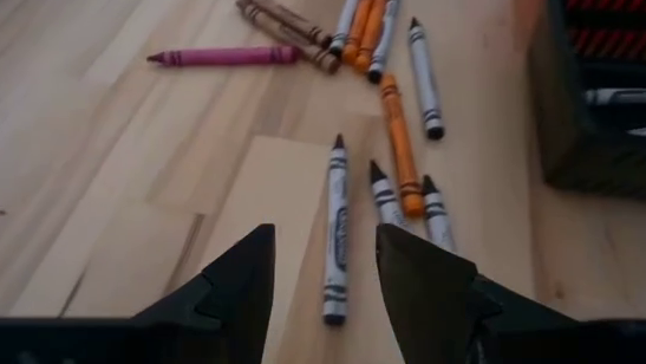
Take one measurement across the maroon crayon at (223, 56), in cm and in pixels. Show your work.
Physical span ≈ 9.3 cm
Opposite edges: (147, 59), (299, 54)
Apparent span = √((299 - 147)² + (59 - 54)²) = 152 px
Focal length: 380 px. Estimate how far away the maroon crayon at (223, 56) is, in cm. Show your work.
Depth = focal length · physical span / apparent span = 380 · 9.3 / 152 = 23.3 cm
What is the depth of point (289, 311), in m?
0.153
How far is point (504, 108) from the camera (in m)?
0.202
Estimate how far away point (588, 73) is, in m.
0.208
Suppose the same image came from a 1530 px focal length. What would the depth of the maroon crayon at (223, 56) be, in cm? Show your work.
Depth = focal length · physical span / apparent span = 1530 · 9.3 / 152 = 93.6 cm
